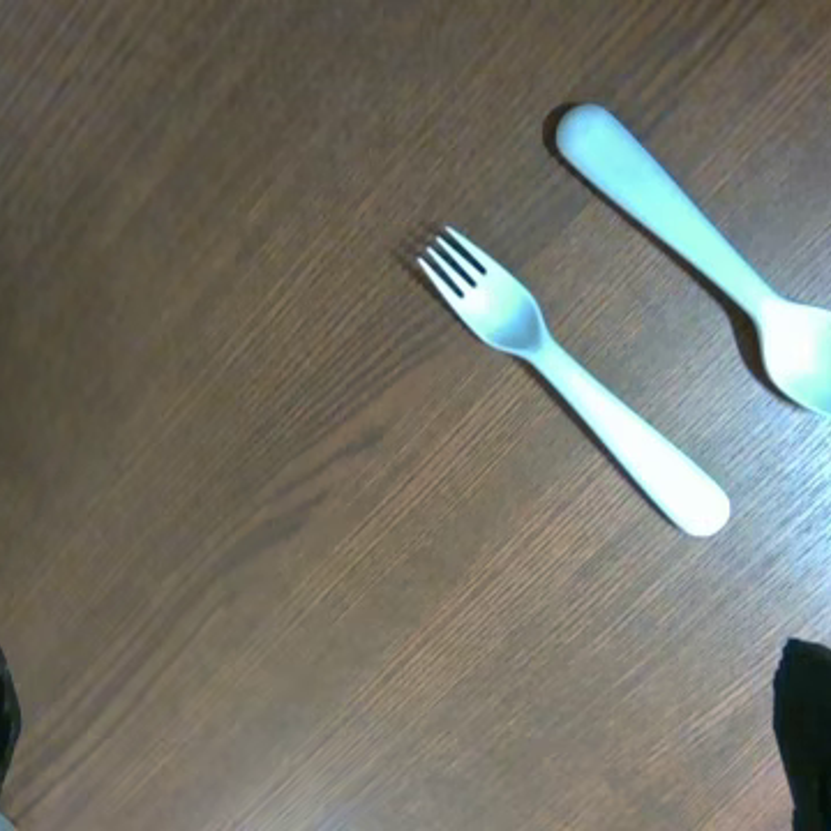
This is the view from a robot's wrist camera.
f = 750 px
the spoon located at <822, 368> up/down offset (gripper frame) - down by 31 mm
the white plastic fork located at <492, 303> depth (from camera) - 292 mm
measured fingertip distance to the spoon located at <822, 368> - 260 mm
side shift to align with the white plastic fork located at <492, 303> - right by 44 mm
